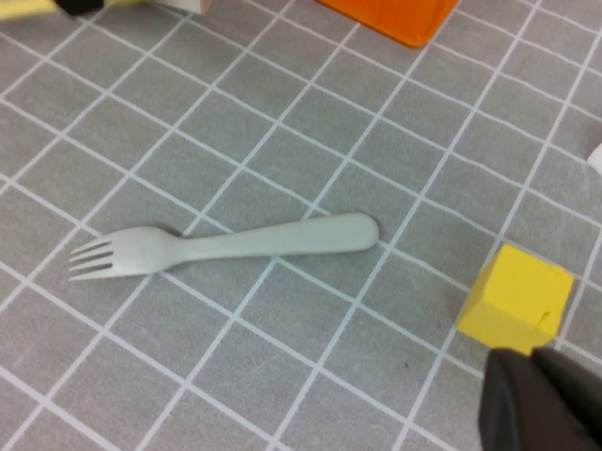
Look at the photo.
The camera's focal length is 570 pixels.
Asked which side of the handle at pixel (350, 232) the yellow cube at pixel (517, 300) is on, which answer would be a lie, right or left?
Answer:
Left
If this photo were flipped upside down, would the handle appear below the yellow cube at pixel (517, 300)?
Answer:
Yes
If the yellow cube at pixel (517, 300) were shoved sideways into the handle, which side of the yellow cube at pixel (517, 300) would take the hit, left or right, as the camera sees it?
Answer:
Left
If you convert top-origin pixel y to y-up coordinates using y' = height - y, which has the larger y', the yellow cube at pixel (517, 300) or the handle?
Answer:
The handle
